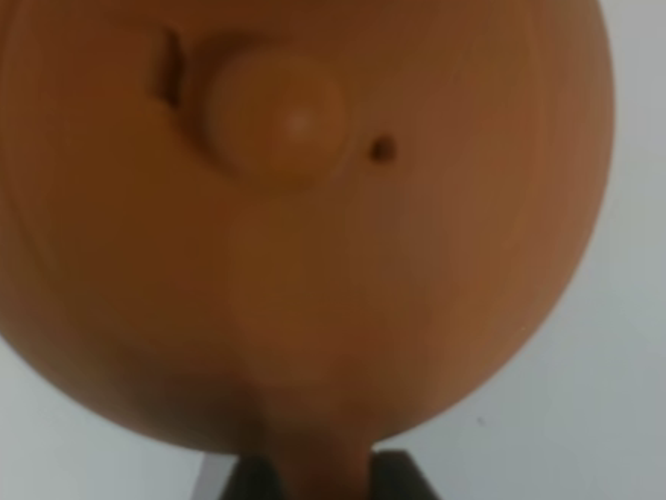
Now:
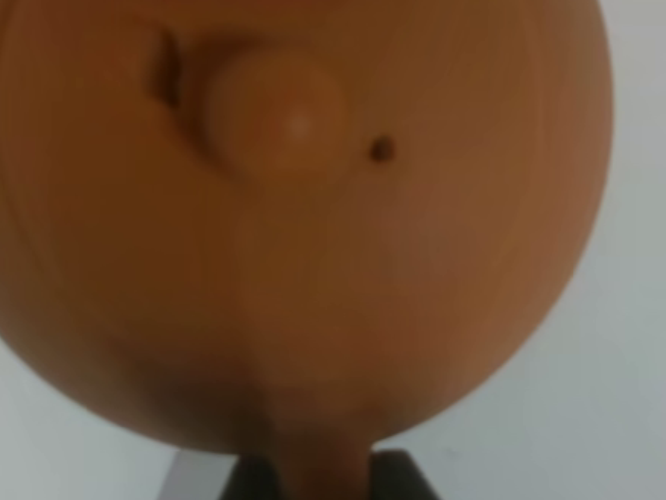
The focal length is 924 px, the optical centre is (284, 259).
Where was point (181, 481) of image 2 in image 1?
[216, 463]
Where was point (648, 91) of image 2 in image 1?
[661, 45]
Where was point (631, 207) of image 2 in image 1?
[650, 164]
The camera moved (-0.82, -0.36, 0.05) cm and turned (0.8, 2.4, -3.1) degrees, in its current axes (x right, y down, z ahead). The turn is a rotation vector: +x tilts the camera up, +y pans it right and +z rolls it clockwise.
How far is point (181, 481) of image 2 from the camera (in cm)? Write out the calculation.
Same point in image 1: (216, 463)
Lens distortion: small
With the camera's turn undone = (216, 463) rotated by (-0.8, -2.4, 3.1) degrees = (165, 472)
Shift in x = 165 - 181 = -16 px
Pixels from centre = 165 - 284 = -119 px
Depth = (focal length * move right - pixels from centre * move ahead) / shift = (924 * (-0.82) - (-119) * 0.05) / (-16) = (-757.68 - (-5.95)) / (-16) = -751.73 / (-16) = 47.0 cm
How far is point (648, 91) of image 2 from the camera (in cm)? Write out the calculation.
Same point in image 1: (661, 45)
Lens distortion: small
With the camera's turn undone = (661, 45) rotated by (-0.8, -2.4, 3.1) degrees = (626, 81)
Shift in x = 626 - 648 = -22 px
Pixels from centre = 626 - 284 = 342 px
Depth = (focal length * move right - pixels from centre * move ahead) / shift = (924 * (-0.82) - 342 * 0.05) / (-22) = (-757.68 - 17.1) / (-22) = -774.78 / (-22) = 35.2 cm
